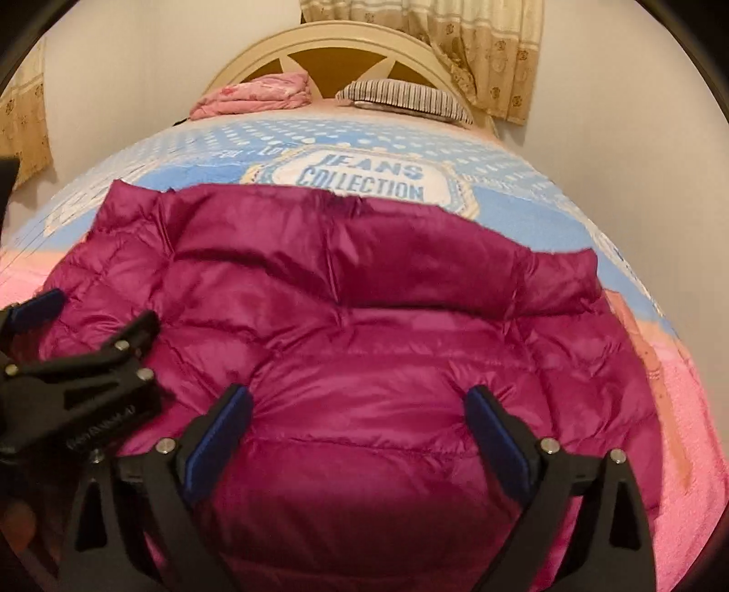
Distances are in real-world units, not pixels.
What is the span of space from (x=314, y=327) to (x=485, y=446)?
0.094 meters

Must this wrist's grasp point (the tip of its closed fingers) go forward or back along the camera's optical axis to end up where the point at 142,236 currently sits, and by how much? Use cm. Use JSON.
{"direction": "forward", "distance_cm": 2.6}

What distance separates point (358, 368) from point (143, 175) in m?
0.552

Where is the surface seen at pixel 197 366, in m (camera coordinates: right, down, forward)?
(-0.073, 0.025, 0.112)

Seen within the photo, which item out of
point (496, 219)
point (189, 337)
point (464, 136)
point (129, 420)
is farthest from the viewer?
point (464, 136)

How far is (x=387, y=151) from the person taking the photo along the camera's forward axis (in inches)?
18.65

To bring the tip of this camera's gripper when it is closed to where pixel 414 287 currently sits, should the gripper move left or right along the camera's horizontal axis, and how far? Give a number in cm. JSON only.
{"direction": "right", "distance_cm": 3.0}

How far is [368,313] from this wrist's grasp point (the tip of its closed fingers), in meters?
0.039

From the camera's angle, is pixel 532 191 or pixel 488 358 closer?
pixel 488 358

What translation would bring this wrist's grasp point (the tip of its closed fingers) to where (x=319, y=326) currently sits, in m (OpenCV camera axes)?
(-0.019, -0.029, 0.008)

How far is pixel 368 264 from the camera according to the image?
0.144 meters

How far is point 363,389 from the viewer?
0.117 m

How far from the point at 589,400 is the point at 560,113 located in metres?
1.934

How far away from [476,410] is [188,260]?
6.79 inches

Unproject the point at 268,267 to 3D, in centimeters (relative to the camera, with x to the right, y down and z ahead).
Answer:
(-4.7, -2.3, 14.5)

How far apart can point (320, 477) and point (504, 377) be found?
3.62 inches

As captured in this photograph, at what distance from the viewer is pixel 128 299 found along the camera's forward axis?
12.7cm

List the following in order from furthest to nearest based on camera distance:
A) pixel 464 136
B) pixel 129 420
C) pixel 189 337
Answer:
pixel 464 136
pixel 189 337
pixel 129 420

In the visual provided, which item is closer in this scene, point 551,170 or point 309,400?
point 309,400

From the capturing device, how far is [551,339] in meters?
0.131

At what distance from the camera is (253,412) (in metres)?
0.106

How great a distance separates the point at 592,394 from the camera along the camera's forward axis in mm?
106

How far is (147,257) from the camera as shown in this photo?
0.146 metres

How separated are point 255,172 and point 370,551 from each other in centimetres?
41.7

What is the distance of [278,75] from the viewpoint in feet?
3.508

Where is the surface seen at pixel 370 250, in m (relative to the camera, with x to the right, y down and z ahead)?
(0.007, -0.031, 0.144)
